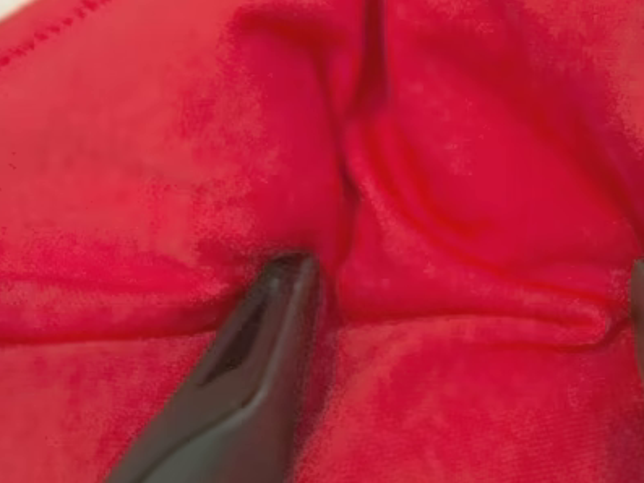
> How far is pixel (10, 141) from me, looking through this camera (centimetres)? A rough figure will do.
12
> Camera-to-pixel (318, 33) range (centimetres)? A rough figure will do.
11
> Straight-line distance, pixel (10, 141) to pixel (318, 33) (centimetres)? A rough figure will do.
5
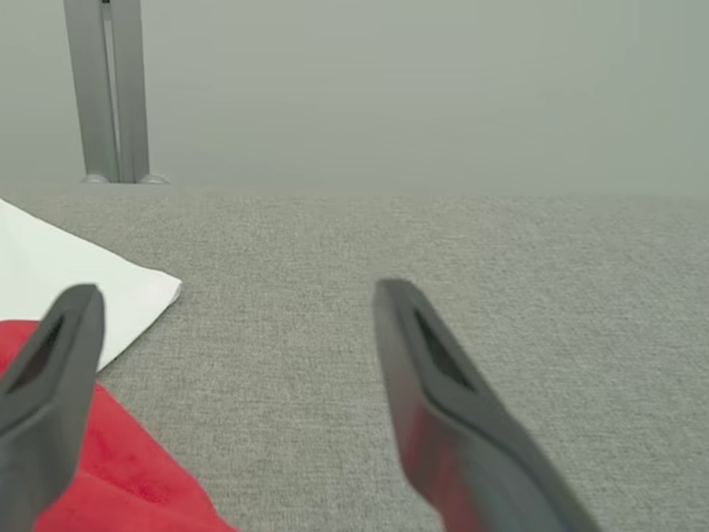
> How far is pixel (647, 280) from me, looking through this camera (centimetres)? A rough figure will do.
40
> Camera-to-pixel (414, 375) range (centimetres)? A rough figure will do.
9
> Straight-line distance, pixel (647, 280) to pixel (414, 375) (centimetres)? A rough figure will do.
34
